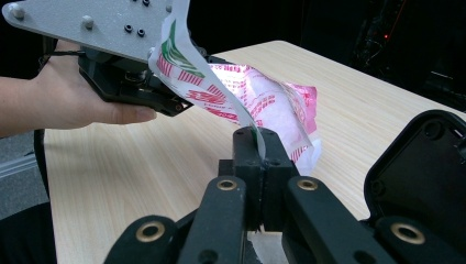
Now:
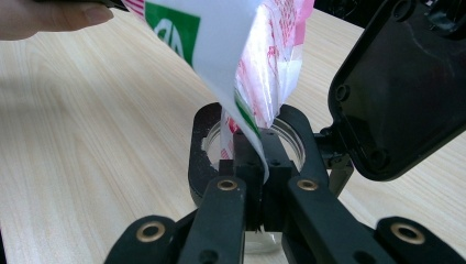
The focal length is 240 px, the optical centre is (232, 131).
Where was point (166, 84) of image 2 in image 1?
[204, 146]
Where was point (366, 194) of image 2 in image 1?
out of view
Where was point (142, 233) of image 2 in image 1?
on the gripper
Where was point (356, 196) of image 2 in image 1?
out of view
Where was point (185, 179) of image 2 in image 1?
hidden
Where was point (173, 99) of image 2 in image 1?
[210, 162]
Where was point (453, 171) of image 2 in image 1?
out of view
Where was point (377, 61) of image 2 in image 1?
[411, 168]
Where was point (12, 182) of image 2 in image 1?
[71, 242]
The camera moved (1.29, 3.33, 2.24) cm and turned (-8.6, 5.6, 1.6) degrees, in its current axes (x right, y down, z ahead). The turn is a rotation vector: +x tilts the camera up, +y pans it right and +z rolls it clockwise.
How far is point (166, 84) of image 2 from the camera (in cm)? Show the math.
In image 1: (204, 146)
Lens distortion: small
With the camera's turn undone = (204, 146) rotated by (8.6, -5.6, -1.6) degrees = (180, 111)
Disparity in y = 111 − 84 = 27 px
Pixels from centre = 111 − 131 = -20 px
Depth = (focal length × move down − pixels from centre × move ahead) ÷ disparity = (240 × 3.33 − (-20) × 2.24) ÷ 27 = (799.2 − (-44.8)) ÷ 27 = 844 ÷ 27 = 31.3 cm
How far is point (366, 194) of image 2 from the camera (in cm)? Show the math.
In image 1: out of view, so can't triangulate
Depth by eye ≈ 21.3 cm
